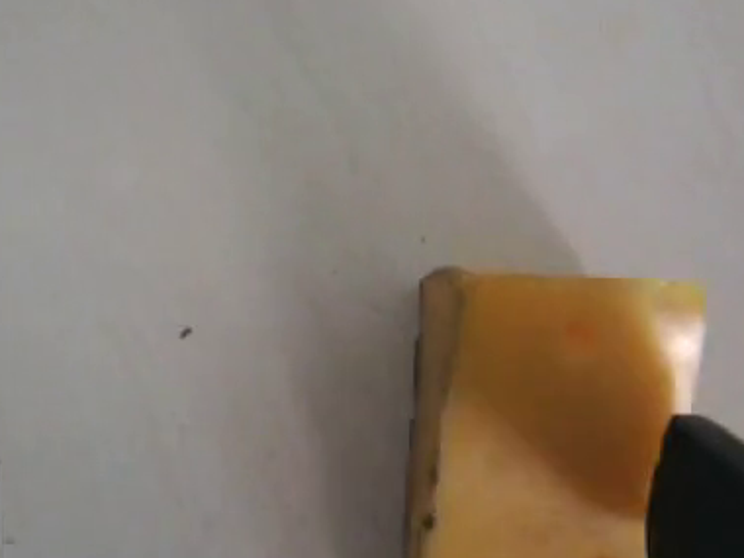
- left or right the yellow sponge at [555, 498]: Right.
